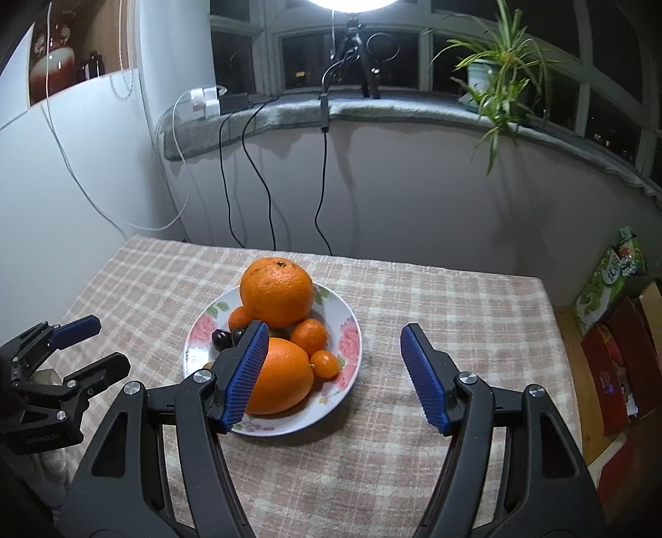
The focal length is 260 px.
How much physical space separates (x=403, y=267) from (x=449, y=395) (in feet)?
0.939

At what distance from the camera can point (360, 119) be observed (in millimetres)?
383

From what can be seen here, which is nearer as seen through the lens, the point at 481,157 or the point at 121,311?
the point at 121,311

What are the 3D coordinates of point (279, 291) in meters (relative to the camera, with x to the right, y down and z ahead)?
(-0.046, 0.027, 0.217)

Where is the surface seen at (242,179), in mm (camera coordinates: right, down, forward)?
(-199, -179, 515)

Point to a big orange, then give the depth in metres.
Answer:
[276,291], 0.216 metres

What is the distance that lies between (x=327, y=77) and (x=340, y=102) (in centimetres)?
5.9

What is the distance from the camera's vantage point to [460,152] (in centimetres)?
37.7

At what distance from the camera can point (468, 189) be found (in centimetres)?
41.8

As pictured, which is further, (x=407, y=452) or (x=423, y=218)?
(x=423, y=218)

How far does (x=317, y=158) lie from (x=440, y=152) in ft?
0.743

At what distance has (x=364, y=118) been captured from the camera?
38.0 cm

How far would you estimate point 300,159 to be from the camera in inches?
18.12

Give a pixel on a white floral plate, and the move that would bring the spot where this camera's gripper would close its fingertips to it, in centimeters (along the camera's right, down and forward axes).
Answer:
[352,331], offset (1.7, 3.0, 10.5)

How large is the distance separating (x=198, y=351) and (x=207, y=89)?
0.520m

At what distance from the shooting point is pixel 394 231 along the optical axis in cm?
51.8

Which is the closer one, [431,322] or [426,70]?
[431,322]

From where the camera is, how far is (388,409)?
0.198 m

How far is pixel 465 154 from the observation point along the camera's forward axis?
14.85 inches
